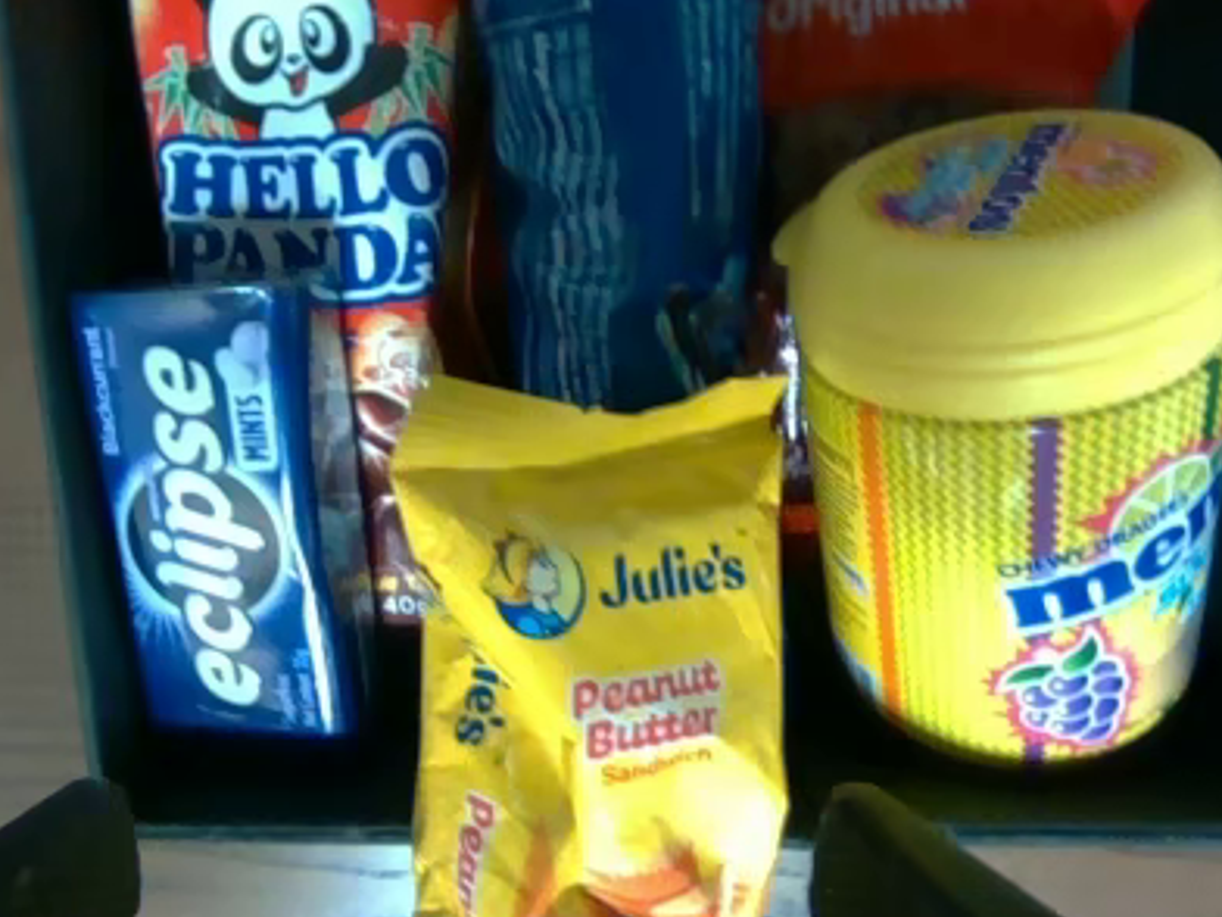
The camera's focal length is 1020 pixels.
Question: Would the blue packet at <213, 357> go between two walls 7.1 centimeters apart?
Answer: yes

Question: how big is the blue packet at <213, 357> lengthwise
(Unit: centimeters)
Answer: 7.4 centimeters

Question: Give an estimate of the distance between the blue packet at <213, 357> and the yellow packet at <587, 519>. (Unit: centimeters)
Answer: 6.1 centimeters

